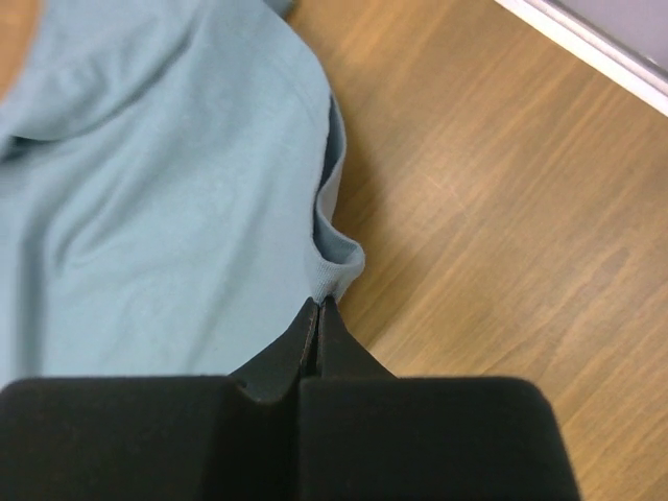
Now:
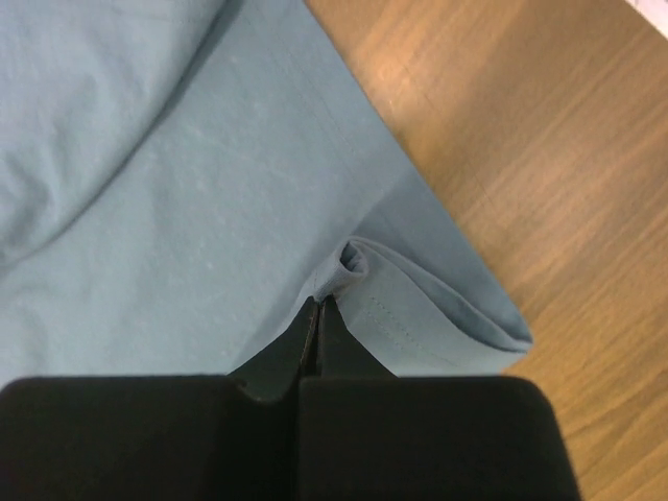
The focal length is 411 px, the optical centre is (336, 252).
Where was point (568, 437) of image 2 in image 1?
[508, 355]
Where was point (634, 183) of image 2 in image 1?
[532, 130]
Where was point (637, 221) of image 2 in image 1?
[539, 159]
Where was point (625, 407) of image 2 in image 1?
[554, 323]
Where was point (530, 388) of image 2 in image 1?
on the gripper
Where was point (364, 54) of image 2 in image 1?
[340, 55]
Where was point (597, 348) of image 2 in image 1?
[523, 267]
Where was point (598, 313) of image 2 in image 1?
[519, 236]
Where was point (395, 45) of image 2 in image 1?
[359, 48]
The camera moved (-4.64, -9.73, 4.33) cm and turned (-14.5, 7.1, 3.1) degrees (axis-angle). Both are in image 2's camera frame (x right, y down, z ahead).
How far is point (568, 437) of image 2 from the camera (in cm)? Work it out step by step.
Same point in image 1: (508, 355)
Lens distortion: small
Without the rotation = (508, 355) rotated by (14.5, -7.1, -3.1) degrees = (449, 239)
Parallax in y = 239 − 437 = -198 px
Pixels from centre = 239 − 252 = -13 px
Depth = (focal length × move down − pixels from centre × move ahead) / parallax = (411 × (-9.73) − (-13) × 4.33) / (-198) = (-3999.03 − (-56.29)) / (-198) = -3942.74 / (-198) = 19.9 cm
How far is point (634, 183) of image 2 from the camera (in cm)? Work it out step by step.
Same point in image 1: (532, 130)
Lens distortion: small
Without the rotation = (532, 130) rotated by (14.5, -7.1, -3.1) degrees = (481, 5)
Parallax in y = 5 − 183 = -178 px
Pixels from centre = 5 − 252 = -247 px
Depth = (focal length × move down − pixels from centre × move ahead) / parallax = (411 × (-9.73) − (-247) × 4.33) / (-178) = (-3999.03 − (-1069.51)) / (-178) = -2929.52 / (-178) = 16.5 cm
